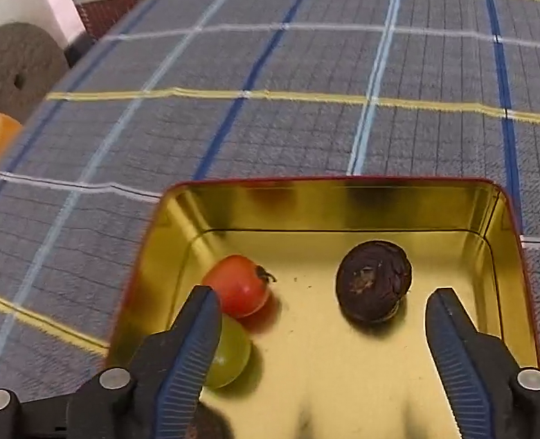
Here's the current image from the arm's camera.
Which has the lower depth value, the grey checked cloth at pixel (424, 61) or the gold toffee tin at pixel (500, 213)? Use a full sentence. Weighing the grey checked cloth at pixel (424, 61) against the gold toffee tin at pixel (500, 213) for camera distance, the nearer is the gold toffee tin.
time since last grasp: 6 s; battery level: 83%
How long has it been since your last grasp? It has been 6 seconds since my last grasp.
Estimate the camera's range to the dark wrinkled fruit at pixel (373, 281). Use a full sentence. In camera coordinates, the dark wrinkled fruit at pixel (373, 281) has a depth of 199 mm.
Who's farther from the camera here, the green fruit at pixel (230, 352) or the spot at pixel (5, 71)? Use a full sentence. When the green fruit at pixel (230, 352) and the spot at pixel (5, 71) are compared by camera distance, the farther is the spot at pixel (5, 71).
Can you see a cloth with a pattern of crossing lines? Yes, there is a cloth with crossing lines in view.
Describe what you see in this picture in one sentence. A gripper is positioned over a shiny gold container holding a red fruit-like item, a round green one and dark brown round items, all on a grey checked cloth.
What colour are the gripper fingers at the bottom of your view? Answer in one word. Black
